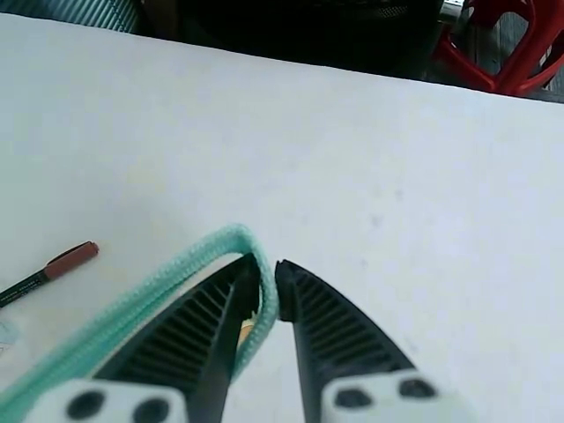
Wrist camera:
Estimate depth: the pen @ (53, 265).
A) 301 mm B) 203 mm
A) 301 mm
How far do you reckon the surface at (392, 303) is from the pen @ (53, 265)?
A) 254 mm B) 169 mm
A) 254 mm
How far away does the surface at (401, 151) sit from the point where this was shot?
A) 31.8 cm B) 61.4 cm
A) 31.8 cm
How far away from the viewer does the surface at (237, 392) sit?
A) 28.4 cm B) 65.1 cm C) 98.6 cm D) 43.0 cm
A) 28.4 cm
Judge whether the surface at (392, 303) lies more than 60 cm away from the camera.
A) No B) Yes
A) No
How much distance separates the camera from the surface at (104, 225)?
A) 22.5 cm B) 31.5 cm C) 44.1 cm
B) 31.5 cm
